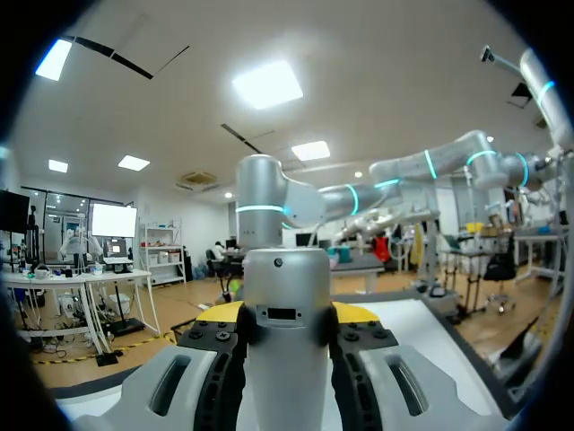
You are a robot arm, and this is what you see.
Input: Which would the camera see as farther away: the surface at (271, 183) or the surface at (390, 274)?
Output: The surface at (390, 274)
Input: Give me the depth of the surface at (208, 122). (in cm)
Output: 217 cm
Input: Can you tell how far the surface at (148, 301) is from the camera (cm)?
Output: 249 cm
Input: How much more depth does the surface at (359, 289) have than the surface at (296, 201) (cm)?
Output: 258 cm
Input: Checking: how far is the surface at (208, 122) from the surface at (271, 183) (cm)?
Output: 248 cm
Input: What's the z-distance of the surface at (174, 323) from the camera (cm)?
Output: 185 cm
Input: how far apart the surface at (390, 274) and the surface at (359, 289)
(in cm)
Output: 154 cm
